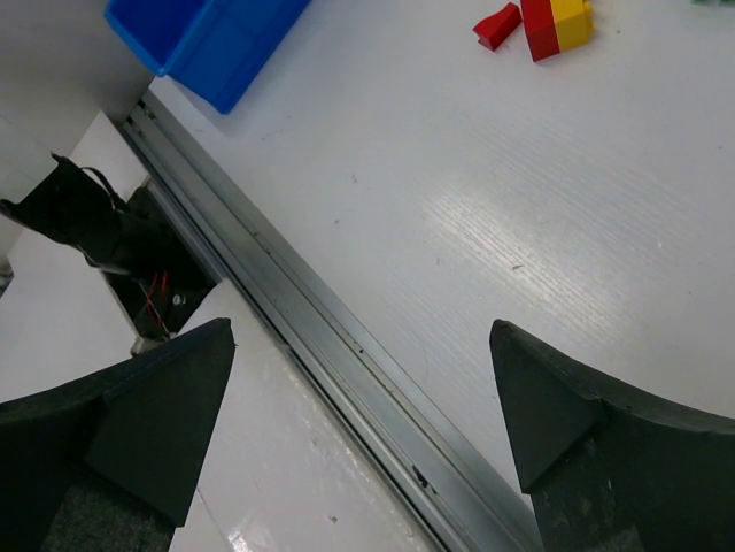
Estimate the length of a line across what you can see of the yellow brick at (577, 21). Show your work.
Physical span ~ 2.5 cm
Endpoints: (555, 26), (592, 19)
Apparent span = sqrt((592 - 555)**2 + (26 - 19)**2) = 38 px
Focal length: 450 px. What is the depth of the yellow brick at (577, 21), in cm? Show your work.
Distance from the camera = focal length * physical span / apparent span = 450 * 2.5 / 38 = 29.6 cm
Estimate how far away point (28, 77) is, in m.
0.567
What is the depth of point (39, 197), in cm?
36.3
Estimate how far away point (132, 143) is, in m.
0.602
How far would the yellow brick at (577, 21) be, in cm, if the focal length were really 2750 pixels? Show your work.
Distance from the camera = focal length * physical span / apparent span = 2750 * 2.5 / 38 = 180.9 cm
